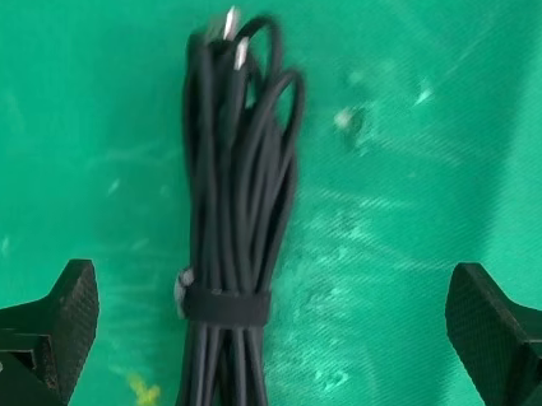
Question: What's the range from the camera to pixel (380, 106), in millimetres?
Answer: Pixel (380, 106) sits 197 mm from the camera.

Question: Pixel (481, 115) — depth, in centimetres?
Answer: The distance from the camera to pixel (481, 115) is 19.6 cm.

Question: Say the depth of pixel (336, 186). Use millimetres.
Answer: Pixel (336, 186) sits 201 mm from the camera.

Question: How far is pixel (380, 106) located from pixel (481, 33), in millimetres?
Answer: The direct distance between pixel (380, 106) and pixel (481, 33) works out to 40 mm.

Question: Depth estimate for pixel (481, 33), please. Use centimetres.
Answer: Pixel (481, 33) lies at roughly 19.3 cm from the camera.

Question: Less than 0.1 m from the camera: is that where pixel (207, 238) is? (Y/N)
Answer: N

